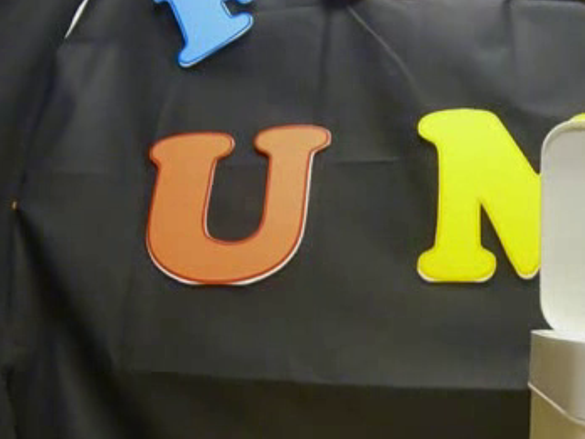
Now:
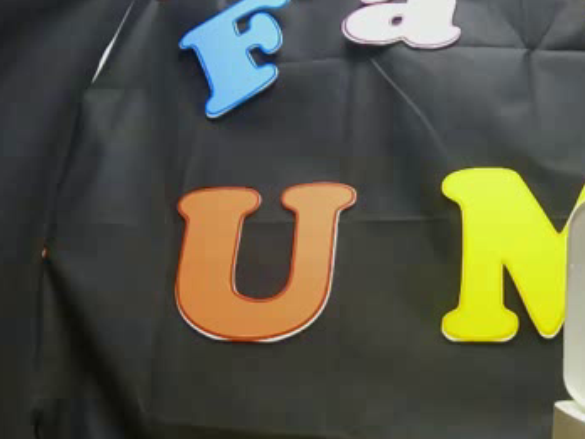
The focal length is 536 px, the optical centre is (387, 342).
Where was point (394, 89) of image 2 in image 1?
[370, 35]
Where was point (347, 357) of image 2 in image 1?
[320, 299]
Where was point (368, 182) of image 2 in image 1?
[343, 125]
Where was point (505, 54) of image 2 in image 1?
[483, 2]
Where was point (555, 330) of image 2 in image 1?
[534, 269]
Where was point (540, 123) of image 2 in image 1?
[518, 68]
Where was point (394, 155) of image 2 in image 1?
[369, 99]
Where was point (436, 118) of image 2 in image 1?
[412, 63]
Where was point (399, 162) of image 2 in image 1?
[374, 105]
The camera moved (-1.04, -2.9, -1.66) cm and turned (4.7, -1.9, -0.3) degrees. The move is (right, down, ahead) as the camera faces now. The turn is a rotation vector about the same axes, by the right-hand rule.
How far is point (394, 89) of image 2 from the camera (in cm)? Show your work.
Match in image 1: (370, 35)
Lens distortion: too large to triangulate
Depth ≈ 79.7 cm
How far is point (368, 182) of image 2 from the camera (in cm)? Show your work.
Match in image 1: (343, 125)
Lens distortion: too large to triangulate
Depth ≈ 79.0 cm
